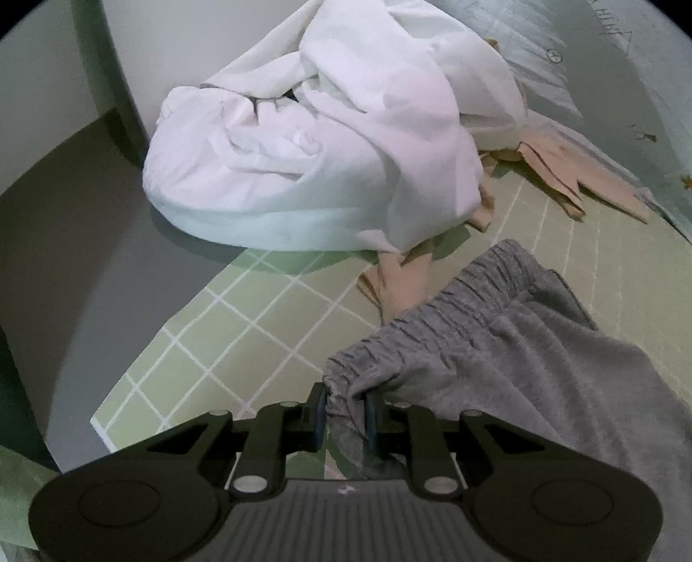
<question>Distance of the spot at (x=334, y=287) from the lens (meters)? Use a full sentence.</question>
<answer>Looking through the camera, the spot at (x=334, y=287) is about 0.243m away.</answer>
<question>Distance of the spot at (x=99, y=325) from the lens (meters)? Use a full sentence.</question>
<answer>Looking through the camera, the spot at (x=99, y=325) is about 0.218m away.</answer>
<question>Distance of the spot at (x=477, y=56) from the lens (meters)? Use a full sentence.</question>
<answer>Looking through the camera, the spot at (x=477, y=56) is about 0.244m away.</answer>
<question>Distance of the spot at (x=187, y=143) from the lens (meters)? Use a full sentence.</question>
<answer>Looking through the camera, the spot at (x=187, y=143) is about 0.245m away.</answer>
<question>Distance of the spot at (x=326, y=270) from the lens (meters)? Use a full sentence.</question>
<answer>Looking through the camera, the spot at (x=326, y=270) is about 0.251m away.</answer>
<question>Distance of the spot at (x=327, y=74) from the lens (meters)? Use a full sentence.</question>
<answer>Looking through the camera, the spot at (x=327, y=74) is about 0.261m away.</answer>
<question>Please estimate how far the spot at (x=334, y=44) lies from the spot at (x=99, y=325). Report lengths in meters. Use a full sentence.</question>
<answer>The segment joining the spot at (x=334, y=44) and the spot at (x=99, y=325) has a length of 0.364m.</answer>
